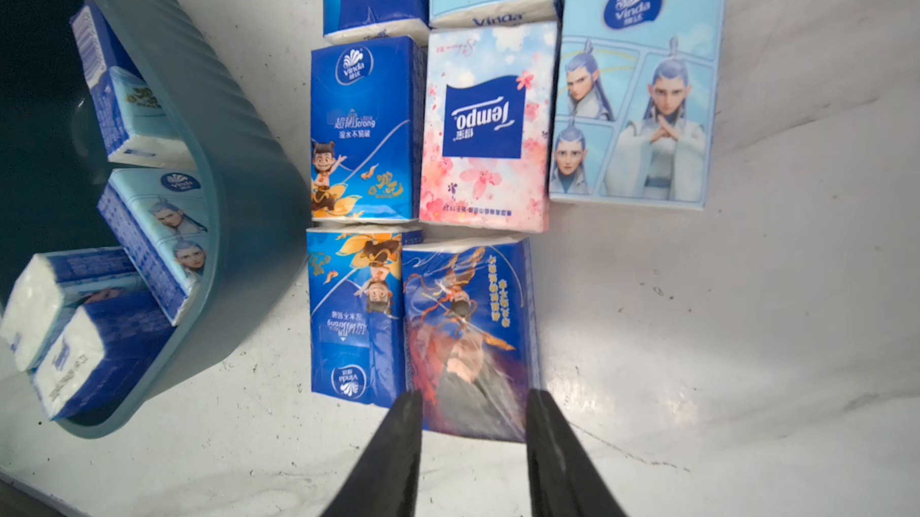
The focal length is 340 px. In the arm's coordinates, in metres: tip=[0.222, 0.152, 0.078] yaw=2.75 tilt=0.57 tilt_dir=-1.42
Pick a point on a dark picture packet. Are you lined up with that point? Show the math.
Dark picture packet: at (466, 312)
Spot straight below the gripper: (505, 360)
Gap right in the image ≈ -0.015 m
Gap up in the image ≈ 0.015 m
Image right, in the arm's axes = (cos(yaw), sin(yaw)) = (cos(2.75), sin(2.75)) = (-0.924, 0.382)
Image up, in the arm's axes = (-sin(yaw), cos(yaw)) = (-0.382, -0.924)
Move = gap right * image right + gap up * image up = -0.015 * (-0.924, 0.382) + 0.015 * (-0.382, -0.924) = (0.008, -0.020) m
Goal = tip + move = (0.222, 0.152) + (0.008, -0.020) = (0.230, 0.132) m
Length of the move = sqrt(0.008^2 + (-0.020)^2) = 0.022 m
Lined up (within 0.02 m)? 0.022 >= 0.02, so no
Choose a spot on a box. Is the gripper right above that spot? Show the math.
Box: at (231, 207)
Spot straight below the gripper: (505, 360)
Gap right in the image ≈ -0.102 m
Gap up in the image ≈ 0.054 m
Image right, in the arm's axes = (cos(yaw), sin(yaw)) = (cos(2.75), sin(2.75)) = (-0.924, 0.382)
Image up, in the arm's axes = (-sin(yaw), cos(yaw)) = (-0.382, -0.924)
Move = gap right * image right + gap up * image up = -0.102 * (-0.924, 0.382) + 0.054 * (-0.382, -0.924) = (0.074, -0.089) m
Goal = tip + move = (0.222, 0.152) + (0.074, -0.089) = (0.296, 0.063) m
Length of the move = sqrt(0.074^2 + (-0.089)^2) = 0.116 m
Lined up (within 0.02 m)? 0.116 >= 0.02, so no
